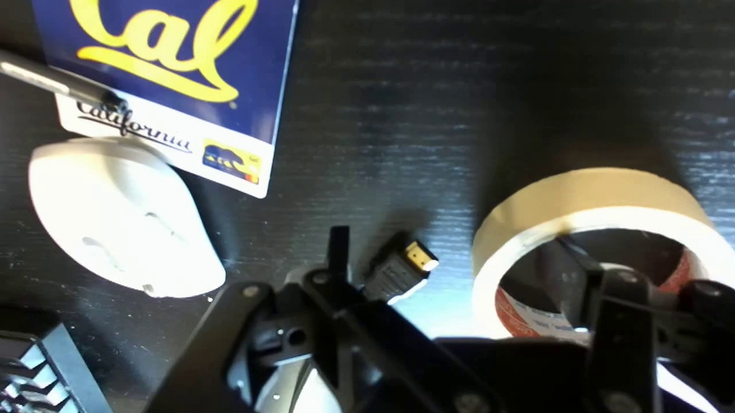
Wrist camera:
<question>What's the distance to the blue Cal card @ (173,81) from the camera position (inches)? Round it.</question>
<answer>6in</answer>
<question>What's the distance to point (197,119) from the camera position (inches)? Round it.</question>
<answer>7in</answer>
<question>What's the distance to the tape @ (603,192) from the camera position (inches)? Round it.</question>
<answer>6in</answer>
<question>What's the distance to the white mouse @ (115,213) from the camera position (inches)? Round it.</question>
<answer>7in</answer>
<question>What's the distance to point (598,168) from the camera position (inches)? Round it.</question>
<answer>6in</answer>
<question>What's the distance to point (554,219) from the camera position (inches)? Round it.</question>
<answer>6in</answer>
